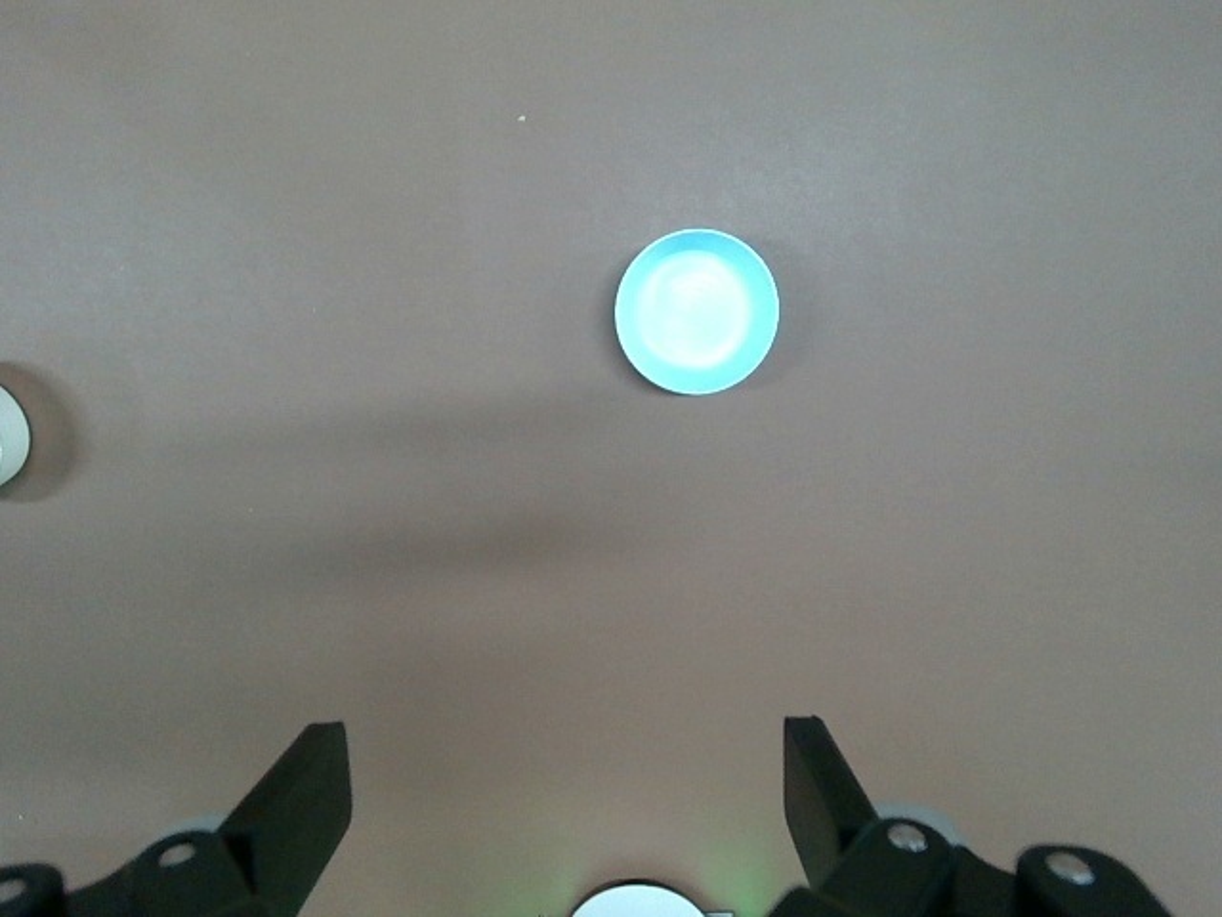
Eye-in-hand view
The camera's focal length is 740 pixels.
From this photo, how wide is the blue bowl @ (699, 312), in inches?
Something like 5.0 inches.

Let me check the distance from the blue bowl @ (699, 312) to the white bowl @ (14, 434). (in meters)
approx 0.575 meters

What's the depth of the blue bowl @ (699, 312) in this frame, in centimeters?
58.4 centimeters from the camera.

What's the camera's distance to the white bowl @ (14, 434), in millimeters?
It's 608 millimeters away.

